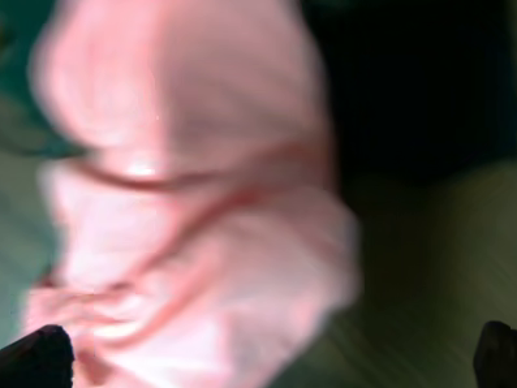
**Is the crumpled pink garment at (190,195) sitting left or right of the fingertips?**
left

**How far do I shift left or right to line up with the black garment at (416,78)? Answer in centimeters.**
8.7 right

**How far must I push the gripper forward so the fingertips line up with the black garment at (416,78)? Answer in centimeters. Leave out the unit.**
17.3

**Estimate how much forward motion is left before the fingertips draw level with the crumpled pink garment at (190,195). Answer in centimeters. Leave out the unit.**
9.2

